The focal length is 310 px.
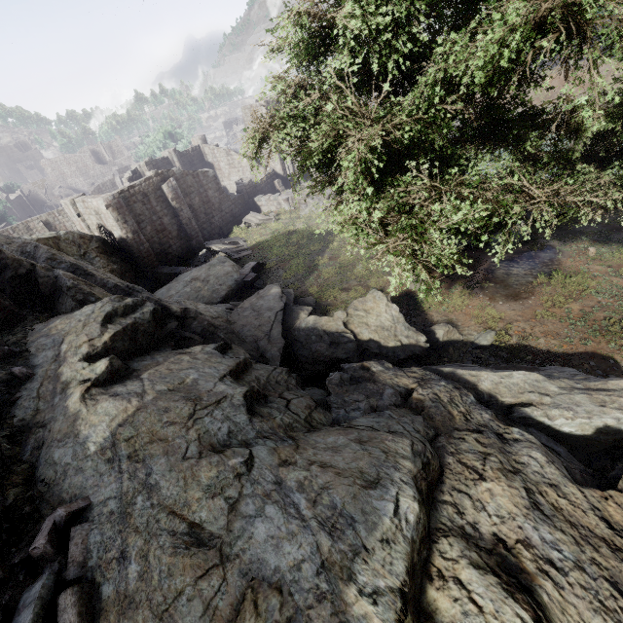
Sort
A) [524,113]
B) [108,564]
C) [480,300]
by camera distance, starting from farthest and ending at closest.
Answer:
1. [480,300]
2. [524,113]
3. [108,564]

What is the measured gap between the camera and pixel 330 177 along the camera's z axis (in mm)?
9320

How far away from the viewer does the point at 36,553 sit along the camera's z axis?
3.68m

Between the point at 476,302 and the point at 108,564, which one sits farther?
the point at 476,302

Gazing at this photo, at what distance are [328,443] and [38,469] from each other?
15.7 ft

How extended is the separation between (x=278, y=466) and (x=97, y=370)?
191 inches

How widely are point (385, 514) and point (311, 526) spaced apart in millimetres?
850

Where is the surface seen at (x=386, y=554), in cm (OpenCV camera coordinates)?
(78, 253, 324)

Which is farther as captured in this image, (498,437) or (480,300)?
(480,300)

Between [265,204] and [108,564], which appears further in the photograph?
[265,204]

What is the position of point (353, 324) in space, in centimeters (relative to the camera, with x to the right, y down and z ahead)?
(161, 50, 1187)

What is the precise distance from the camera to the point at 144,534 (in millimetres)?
3754

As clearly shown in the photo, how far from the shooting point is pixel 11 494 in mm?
4648

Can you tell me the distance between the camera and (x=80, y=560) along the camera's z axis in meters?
3.73

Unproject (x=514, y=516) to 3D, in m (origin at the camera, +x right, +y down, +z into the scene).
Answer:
(2.70, 2.73, 4.14)

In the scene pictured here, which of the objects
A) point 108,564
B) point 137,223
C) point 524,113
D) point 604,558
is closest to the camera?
point 108,564

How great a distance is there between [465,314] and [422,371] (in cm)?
684

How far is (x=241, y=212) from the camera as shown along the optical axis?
33750 millimetres

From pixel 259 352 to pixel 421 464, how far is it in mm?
7854

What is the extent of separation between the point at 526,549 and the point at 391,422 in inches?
88.1

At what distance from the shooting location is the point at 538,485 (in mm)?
4684

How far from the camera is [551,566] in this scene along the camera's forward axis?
145 inches

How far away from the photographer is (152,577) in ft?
11.1
